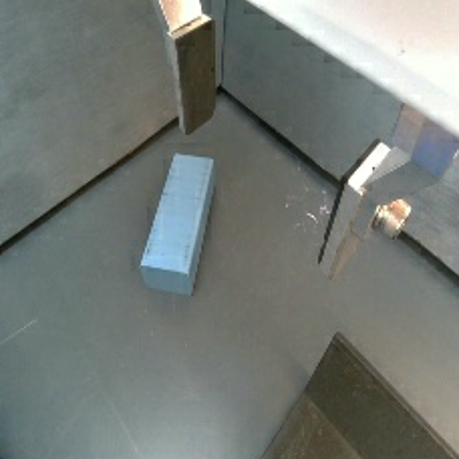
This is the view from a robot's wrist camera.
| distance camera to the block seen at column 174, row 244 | 256 millimetres |
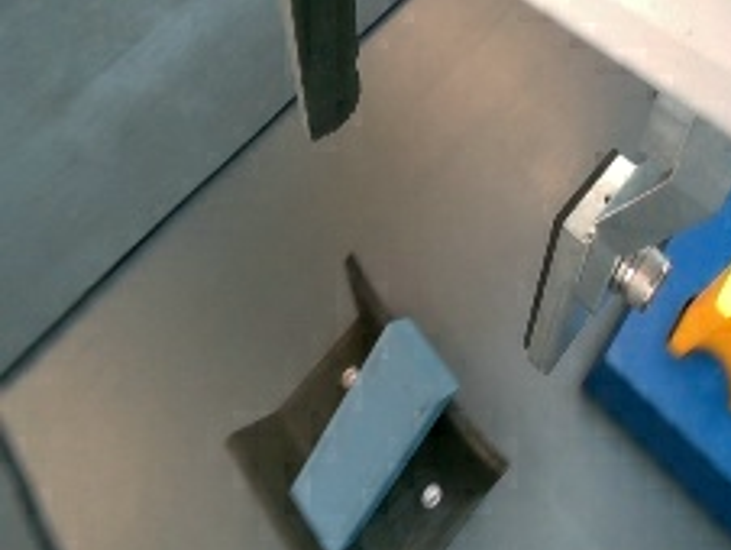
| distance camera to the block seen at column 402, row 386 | 253 millimetres |
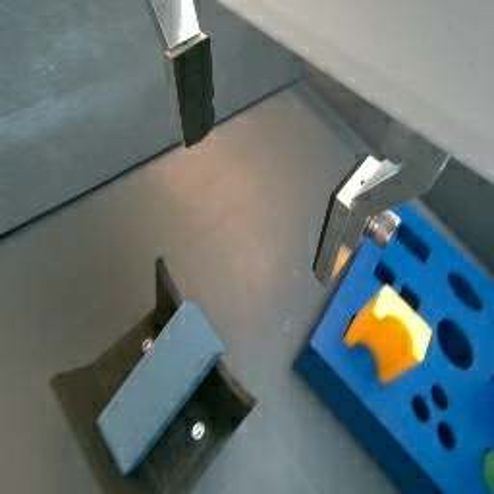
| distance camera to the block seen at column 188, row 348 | 226 millimetres |
